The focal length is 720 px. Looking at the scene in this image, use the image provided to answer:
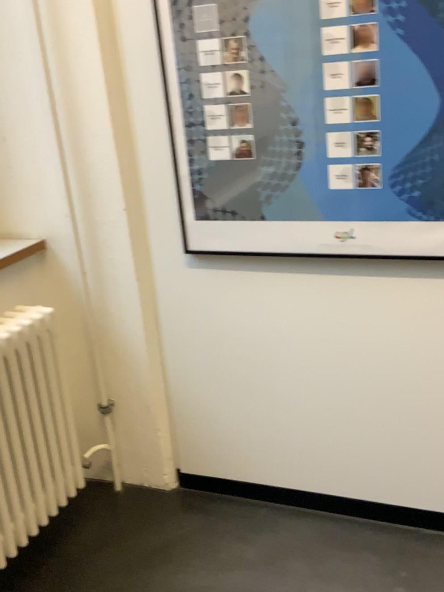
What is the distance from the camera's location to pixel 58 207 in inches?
86.4

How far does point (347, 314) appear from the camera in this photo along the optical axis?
1967mm

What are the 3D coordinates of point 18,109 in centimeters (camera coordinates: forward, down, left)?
(212, -55, 60)

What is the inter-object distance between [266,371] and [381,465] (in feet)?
1.40

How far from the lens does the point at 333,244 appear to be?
1.88m

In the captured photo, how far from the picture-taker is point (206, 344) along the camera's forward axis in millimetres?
2182

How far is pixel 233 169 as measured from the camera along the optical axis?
1921mm

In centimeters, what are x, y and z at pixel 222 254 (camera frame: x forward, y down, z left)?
(203, -12, 0)

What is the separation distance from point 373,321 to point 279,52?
0.75 meters

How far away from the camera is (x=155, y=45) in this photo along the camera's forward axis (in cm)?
190

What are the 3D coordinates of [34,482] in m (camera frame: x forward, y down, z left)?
(2.03, 0.52, 0.52)

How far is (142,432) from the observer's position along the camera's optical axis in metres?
2.38

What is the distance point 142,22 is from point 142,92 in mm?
184

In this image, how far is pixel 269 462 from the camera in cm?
224

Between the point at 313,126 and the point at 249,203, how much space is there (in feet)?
0.91

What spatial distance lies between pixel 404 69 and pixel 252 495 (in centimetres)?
138

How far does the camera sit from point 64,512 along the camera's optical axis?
7.63ft

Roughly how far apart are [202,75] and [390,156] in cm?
53
